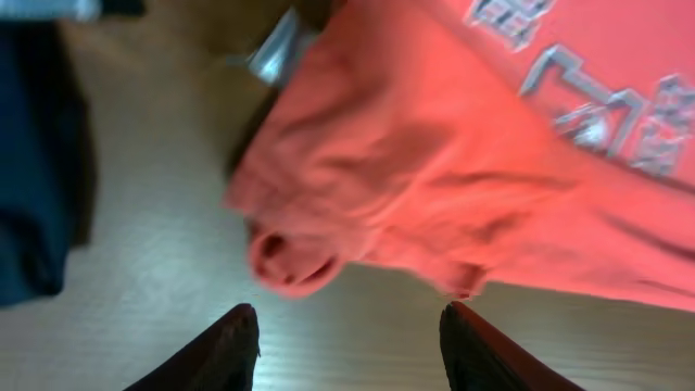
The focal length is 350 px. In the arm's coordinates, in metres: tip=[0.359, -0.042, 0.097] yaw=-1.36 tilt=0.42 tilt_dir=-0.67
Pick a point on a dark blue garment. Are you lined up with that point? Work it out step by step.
Dark blue garment: pixel (41, 106)
Spot straight below the gripper: (289, 229)
Error right in the image ≈ -0.093 m
Error up in the image ≈ 0.058 m
Image right, in the arm's axes = (cos(yaw), sin(yaw)) = (cos(-1.36), sin(-1.36)) = (0.209, -0.978)
Image up, in the arm's axes = (-sin(yaw), cos(yaw)) = (0.978, 0.209)
Move = error right × image right + error up × image up = -0.093 × (0.209, -0.978) + 0.058 × (0.978, 0.209) = (0.037, 0.103) m
Target = tip + move = (0.359, -0.042) + (0.037, 0.103) = (0.396, 0.061) m
Distance to move = √(0.037² + 0.103²) = 0.109 m
Lined up (within 0.02 m)? 0.109 ≥ 0.02, so no
